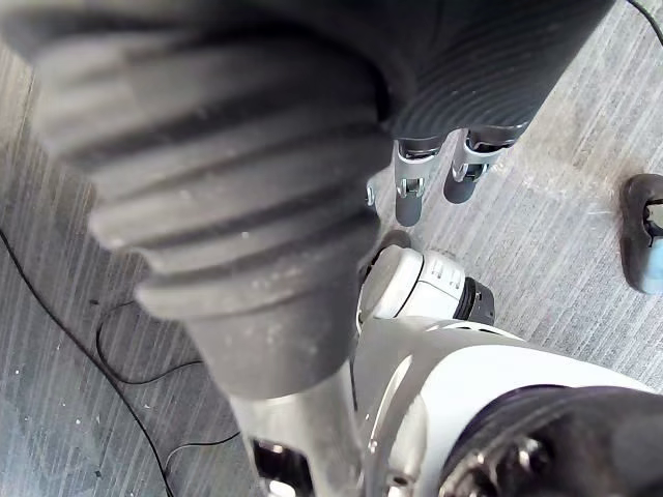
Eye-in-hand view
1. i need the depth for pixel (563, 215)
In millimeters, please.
Roughly 544 millimeters from the viewpoint.
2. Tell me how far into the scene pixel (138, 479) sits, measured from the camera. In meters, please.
About 0.830 meters from the camera.
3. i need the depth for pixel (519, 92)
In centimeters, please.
Somewhere near 8.8 centimeters.
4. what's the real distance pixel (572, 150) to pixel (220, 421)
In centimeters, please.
Approximately 89.5 centimeters.
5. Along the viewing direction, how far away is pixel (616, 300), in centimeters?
56.0 centimeters.
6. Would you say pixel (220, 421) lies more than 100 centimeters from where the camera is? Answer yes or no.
no
